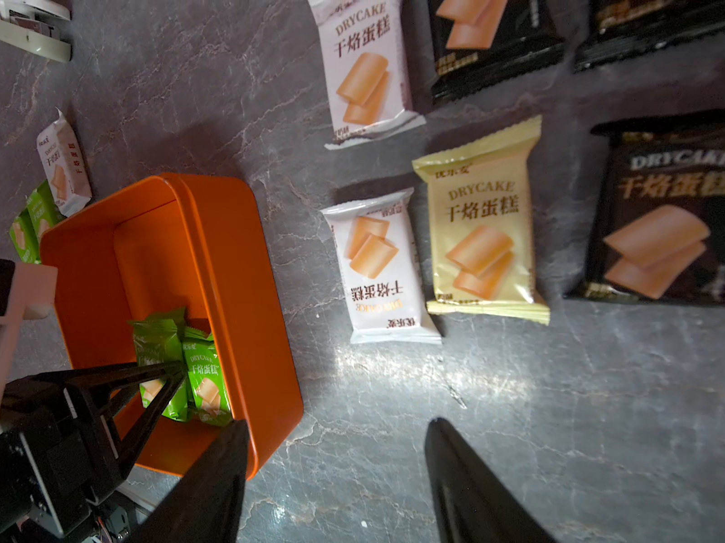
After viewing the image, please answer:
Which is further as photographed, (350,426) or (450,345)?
(350,426)

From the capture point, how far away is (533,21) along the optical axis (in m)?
0.13

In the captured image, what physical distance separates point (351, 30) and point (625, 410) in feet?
0.72

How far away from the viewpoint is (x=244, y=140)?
8.16 inches

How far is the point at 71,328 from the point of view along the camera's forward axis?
9.43 inches

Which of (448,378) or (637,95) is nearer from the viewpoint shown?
(637,95)

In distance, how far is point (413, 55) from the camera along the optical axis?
16.0 cm

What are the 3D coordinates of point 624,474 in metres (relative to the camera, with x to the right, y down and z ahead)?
(0.127, 0.093, 0.165)

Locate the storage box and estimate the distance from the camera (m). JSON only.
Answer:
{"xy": [271, 377], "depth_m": 0.199}

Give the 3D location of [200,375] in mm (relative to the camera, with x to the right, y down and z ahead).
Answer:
(-136, 81, 243)

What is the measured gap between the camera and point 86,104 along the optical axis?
0.26 m

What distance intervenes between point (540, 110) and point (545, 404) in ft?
0.45

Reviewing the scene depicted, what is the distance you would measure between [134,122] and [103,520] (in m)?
0.47

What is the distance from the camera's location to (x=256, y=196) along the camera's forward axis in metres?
0.21

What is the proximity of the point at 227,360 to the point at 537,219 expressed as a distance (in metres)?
0.18

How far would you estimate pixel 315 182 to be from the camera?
0.637 ft

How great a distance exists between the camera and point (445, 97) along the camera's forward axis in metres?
0.15

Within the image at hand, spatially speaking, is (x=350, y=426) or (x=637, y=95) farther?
(x=350, y=426)
